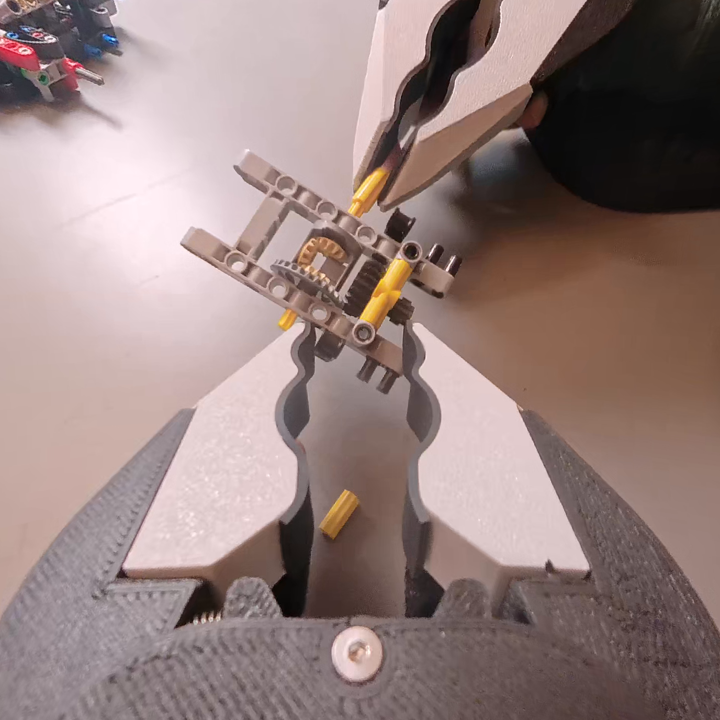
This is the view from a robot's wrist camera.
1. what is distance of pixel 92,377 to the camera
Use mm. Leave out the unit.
169
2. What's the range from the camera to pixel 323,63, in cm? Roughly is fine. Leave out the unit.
30
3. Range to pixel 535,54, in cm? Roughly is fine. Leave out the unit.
15
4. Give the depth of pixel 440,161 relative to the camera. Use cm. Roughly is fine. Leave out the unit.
15
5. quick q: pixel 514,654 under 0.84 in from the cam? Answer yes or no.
No.
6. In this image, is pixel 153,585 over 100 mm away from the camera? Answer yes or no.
No.
